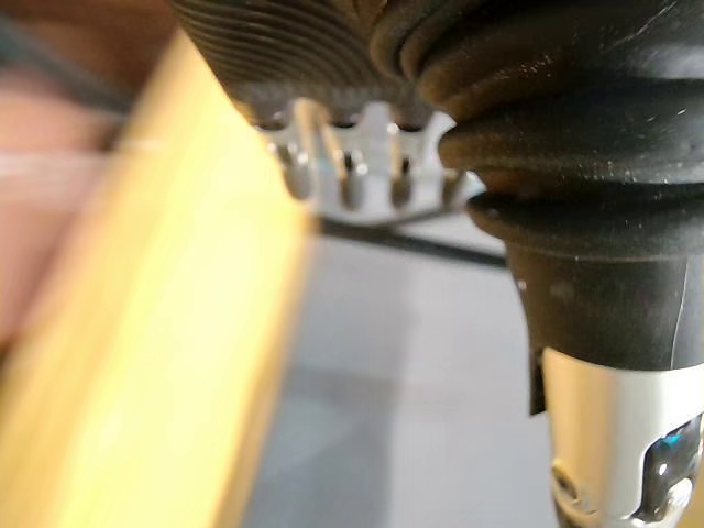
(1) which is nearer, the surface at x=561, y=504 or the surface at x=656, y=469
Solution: the surface at x=656, y=469
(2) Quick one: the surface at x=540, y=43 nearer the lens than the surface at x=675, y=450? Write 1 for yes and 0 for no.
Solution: 1
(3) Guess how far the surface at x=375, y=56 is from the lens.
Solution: 3.1 inches
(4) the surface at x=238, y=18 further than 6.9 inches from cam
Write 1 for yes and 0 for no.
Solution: 0
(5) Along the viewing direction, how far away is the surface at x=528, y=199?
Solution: 2.8 inches
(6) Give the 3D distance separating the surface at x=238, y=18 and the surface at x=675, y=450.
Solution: 6.0 inches
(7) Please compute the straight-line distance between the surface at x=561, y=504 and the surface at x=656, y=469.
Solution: 1.3 inches
